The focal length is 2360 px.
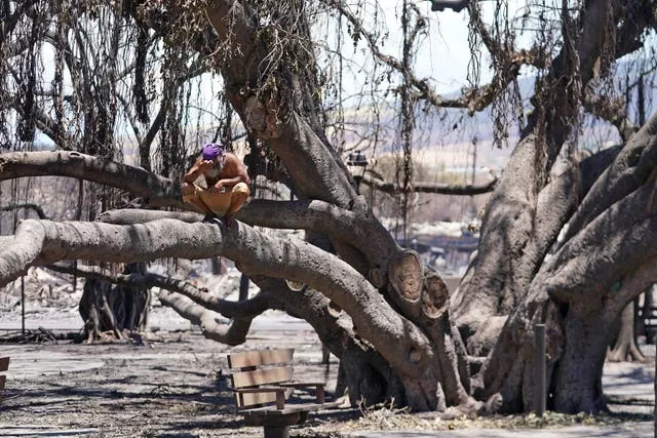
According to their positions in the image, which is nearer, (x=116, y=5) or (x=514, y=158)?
(x=116, y=5)

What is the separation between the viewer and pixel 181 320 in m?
75.4

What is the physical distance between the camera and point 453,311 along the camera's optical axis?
2803 centimetres

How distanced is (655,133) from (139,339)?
31523 mm

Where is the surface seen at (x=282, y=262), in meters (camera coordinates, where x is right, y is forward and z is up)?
(-0.41, 21.25, -0.39)

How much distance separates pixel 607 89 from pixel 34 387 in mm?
11094

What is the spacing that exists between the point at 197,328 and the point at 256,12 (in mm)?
42721

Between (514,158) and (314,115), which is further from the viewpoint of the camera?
(514,158)

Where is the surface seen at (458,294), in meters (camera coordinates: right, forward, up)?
(1.56, 28.31, -0.91)

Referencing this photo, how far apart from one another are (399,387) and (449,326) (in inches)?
34.9

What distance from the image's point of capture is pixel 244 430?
921 inches

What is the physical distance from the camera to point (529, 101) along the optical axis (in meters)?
26.0

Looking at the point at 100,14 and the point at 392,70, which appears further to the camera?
the point at 392,70

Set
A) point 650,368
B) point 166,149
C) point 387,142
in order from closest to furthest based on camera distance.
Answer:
point 166,149, point 387,142, point 650,368

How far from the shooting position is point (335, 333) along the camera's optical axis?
26141mm

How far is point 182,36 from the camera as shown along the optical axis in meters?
20.1

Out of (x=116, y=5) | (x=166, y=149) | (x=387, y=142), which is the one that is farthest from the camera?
(x=387, y=142)

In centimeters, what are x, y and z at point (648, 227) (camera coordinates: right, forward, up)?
(304, 2242, -8)

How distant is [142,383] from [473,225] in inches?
306

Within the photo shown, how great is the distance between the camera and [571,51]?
2316 centimetres

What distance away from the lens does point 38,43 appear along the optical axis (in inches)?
838

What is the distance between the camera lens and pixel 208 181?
18.8 meters

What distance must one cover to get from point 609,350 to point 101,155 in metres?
19.2
